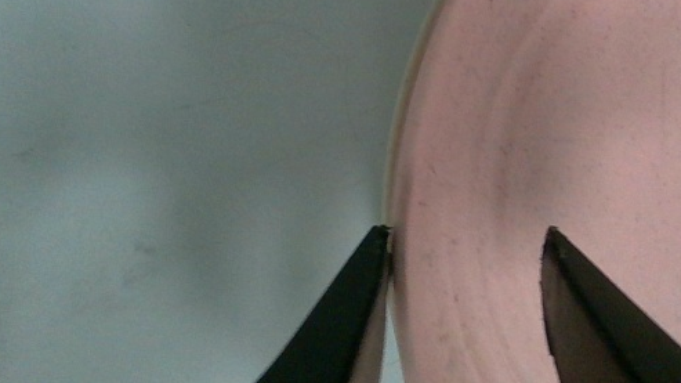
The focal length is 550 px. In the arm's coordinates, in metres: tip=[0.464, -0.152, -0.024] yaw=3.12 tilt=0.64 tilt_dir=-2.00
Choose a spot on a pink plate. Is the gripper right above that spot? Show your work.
Pink plate: pixel (627, 82)
Spot straight below the gripper: (424, 219)
Gap right in the picture ≈ 0.065 m
Gap up in the picture ≈ 0.034 m
Picture right, in the arm's axes = (cos(yaw), sin(yaw)) = (cos(3.12), sin(3.12)) = (-1.000, 0.022)
Picture up, in the arm's axes = (-sin(yaw), cos(yaw)) = (-0.022, -1.000)
Move = gap right × picture right + gap up × picture up = 0.065 × (-1.000, 0.022) + 0.034 × (-0.022, -1.000) = (-0.066, -0.033) m
Target = tip + move = (0.464, -0.152) + (-0.066, -0.033) = (0.398, -0.185) m
Length of the move = √((-0.066)² + (-0.033)²) = 0.074 m
Lined up (within 0.02 m)? 0.074 ≥ 0.02, so no
